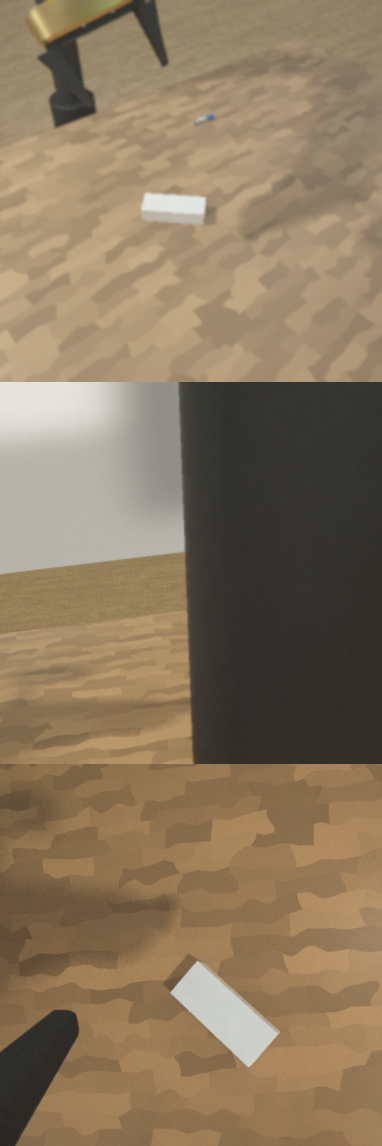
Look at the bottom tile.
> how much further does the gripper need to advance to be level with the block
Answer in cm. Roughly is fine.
Projected onto the approach axis, the distance from the fingertips to the block comes to 18cm.
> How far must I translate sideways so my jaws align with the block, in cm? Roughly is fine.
The TCP must translate sideways to align with the block, by 1cm to the left.
